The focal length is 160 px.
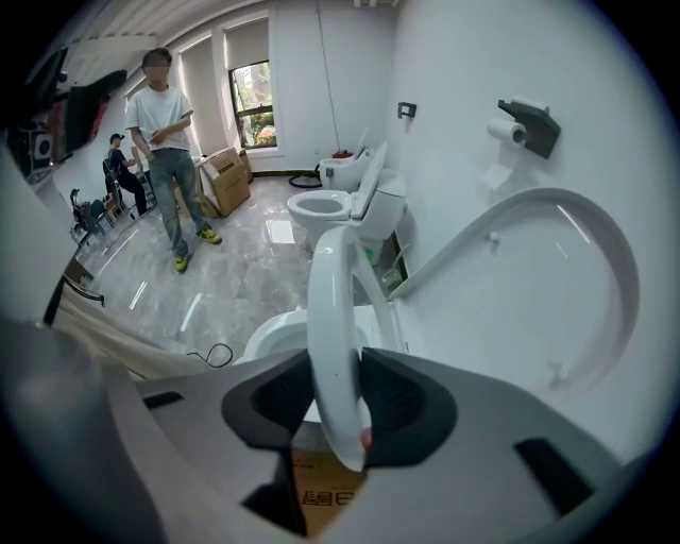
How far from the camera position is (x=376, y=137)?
187.7 centimetres

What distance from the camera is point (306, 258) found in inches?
49.60

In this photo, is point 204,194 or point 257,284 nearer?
point 257,284

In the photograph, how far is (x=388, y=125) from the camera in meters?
1.61

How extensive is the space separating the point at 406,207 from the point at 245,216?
1660mm

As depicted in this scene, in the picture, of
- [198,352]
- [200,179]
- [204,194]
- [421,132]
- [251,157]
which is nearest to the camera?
[198,352]

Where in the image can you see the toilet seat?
[332,309]

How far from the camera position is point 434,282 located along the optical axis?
390 mm

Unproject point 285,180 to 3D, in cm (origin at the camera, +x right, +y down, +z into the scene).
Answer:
(-83.8, -139.1, 230.4)

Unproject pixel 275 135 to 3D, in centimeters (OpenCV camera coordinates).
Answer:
(-94.6, -201.1, 194.1)

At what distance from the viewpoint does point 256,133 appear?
2130 millimetres

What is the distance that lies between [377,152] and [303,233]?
3.048 feet

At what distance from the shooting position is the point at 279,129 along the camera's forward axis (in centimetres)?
187.0

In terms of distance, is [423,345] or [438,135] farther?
[438,135]

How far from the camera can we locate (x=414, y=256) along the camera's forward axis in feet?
3.20

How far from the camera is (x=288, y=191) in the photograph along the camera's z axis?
203.5 cm

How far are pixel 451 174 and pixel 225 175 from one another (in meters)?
2.02

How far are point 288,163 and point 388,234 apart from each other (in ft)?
7.49
